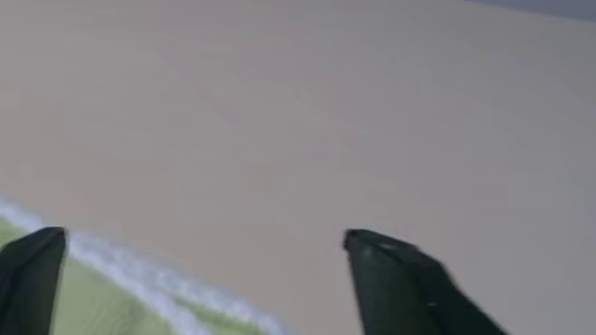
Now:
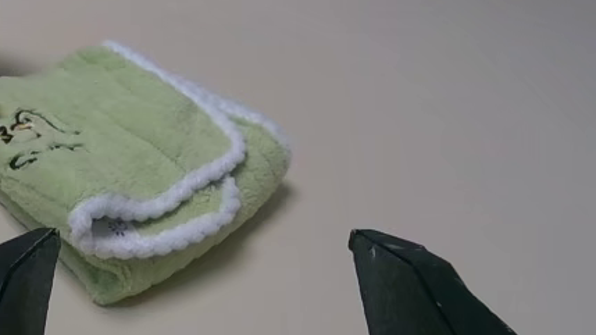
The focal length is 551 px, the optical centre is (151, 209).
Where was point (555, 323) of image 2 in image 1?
out of view
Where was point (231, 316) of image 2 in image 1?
out of view
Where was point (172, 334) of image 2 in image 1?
out of view
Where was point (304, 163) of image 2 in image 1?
out of view
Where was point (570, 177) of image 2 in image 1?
out of view
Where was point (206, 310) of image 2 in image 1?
out of view
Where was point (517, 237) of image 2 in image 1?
out of view
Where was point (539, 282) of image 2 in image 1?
out of view
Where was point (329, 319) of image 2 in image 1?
out of view
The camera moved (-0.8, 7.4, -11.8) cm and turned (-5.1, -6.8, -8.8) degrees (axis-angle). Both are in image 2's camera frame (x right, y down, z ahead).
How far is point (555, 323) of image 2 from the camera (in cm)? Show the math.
Same point in image 1: out of view, so can't triangulate
Depth by eye ≈ 25.0 cm
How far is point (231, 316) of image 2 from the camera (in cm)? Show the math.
Same point in image 1: out of view, so can't triangulate
Depth by eye ≈ 22.8 cm
